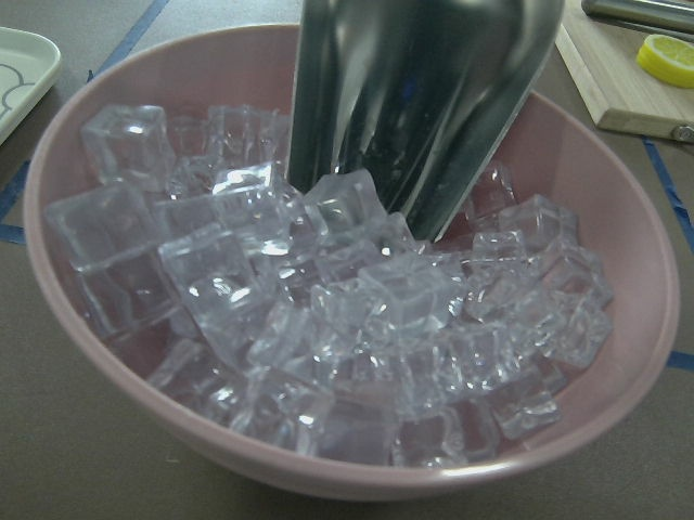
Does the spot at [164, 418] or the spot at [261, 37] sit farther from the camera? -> spot at [261, 37]
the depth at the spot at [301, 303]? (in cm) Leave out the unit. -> 17.2
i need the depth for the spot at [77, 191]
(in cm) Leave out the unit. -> 15.8
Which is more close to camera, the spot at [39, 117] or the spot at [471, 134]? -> spot at [471, 134]
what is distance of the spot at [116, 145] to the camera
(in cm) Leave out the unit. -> 17.1
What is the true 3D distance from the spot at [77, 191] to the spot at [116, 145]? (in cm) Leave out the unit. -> 2.2
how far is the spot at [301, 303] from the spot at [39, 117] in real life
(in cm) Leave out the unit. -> 22.7
